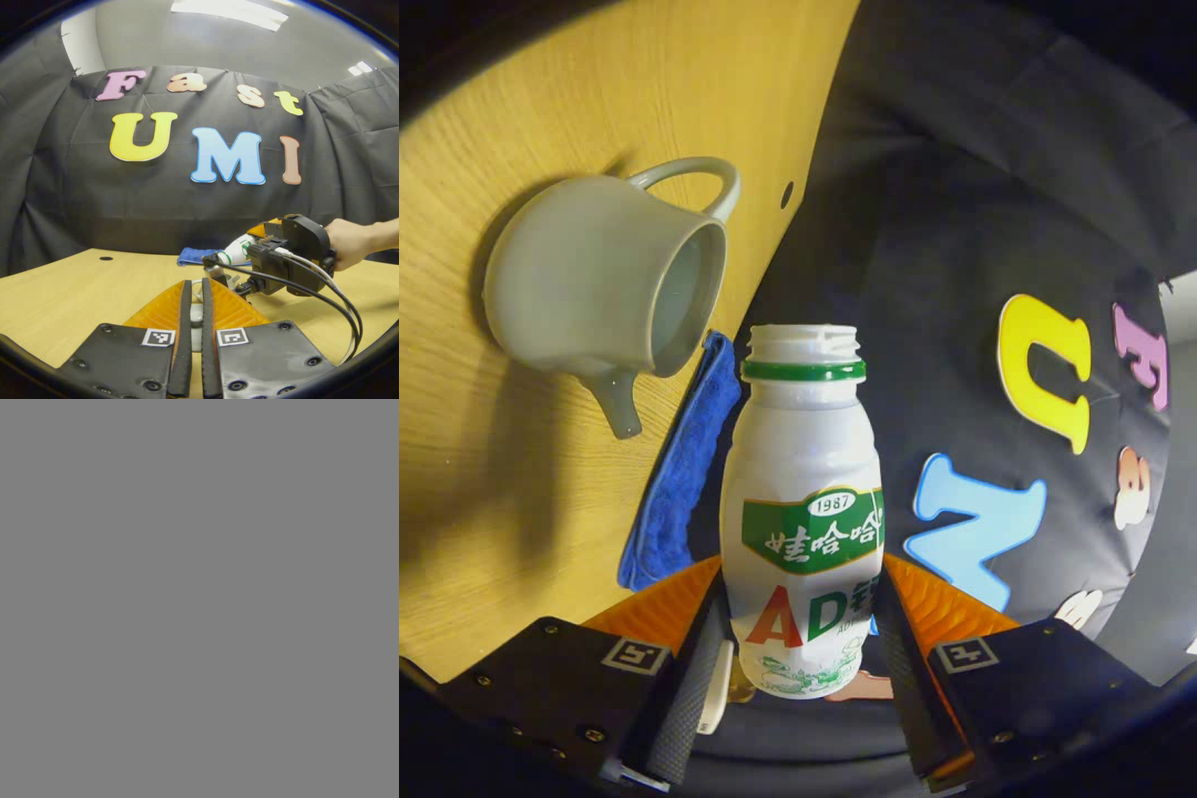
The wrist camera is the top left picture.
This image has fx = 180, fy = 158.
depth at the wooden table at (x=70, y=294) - 0.279 metres
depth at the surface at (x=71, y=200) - 0.698 metres
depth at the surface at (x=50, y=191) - 0.672 metres
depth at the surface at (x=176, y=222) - 0.778 metres
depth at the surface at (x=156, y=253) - 0.787 metres
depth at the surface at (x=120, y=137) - 0.771 metres
